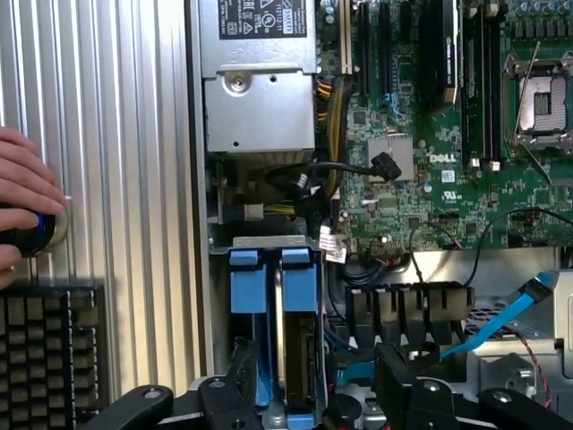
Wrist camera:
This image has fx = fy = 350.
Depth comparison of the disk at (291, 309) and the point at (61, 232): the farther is the point at (61, 232).
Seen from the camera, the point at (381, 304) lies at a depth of 28.2 cm.
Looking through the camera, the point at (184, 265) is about 37.6 cm away.
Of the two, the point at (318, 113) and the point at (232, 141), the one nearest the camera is the point at (232, 141).
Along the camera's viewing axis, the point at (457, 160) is 35.3 cm out.
